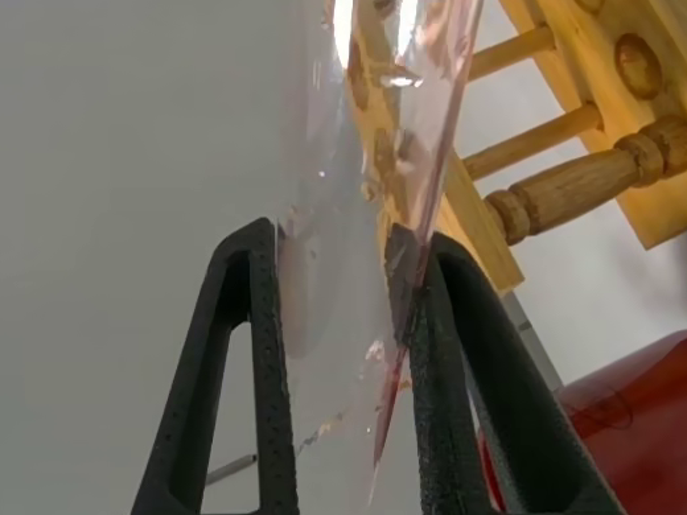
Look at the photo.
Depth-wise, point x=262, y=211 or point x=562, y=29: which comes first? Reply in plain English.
Point x=562, y=29, by the look of it.
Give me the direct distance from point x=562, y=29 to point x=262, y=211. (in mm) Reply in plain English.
approx 208 millimeters
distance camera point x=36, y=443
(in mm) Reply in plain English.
That's 402 millimeters.
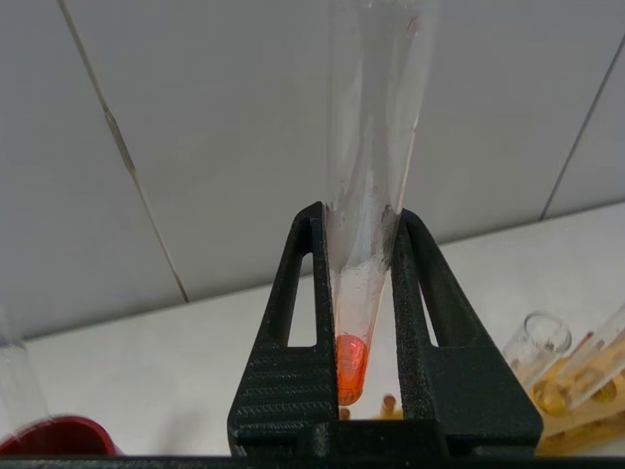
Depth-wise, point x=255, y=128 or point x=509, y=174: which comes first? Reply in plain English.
Point x=255, y=128, by the look of it.
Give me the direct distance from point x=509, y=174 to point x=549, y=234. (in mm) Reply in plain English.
approx 99 millimeters
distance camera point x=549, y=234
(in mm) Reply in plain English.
That's 456 millimeters.
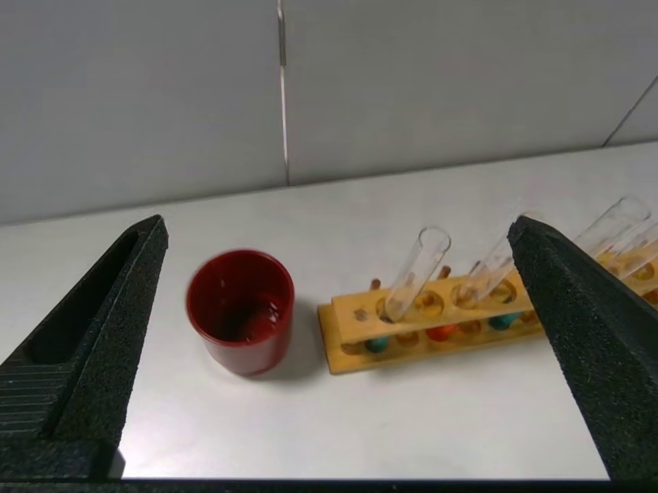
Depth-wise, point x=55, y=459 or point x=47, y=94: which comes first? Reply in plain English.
Point x=55, y=459, by the look of it.
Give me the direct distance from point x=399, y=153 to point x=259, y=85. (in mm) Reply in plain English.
approx 186 millimeters
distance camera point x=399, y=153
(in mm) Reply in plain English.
That's 507 millimeters.
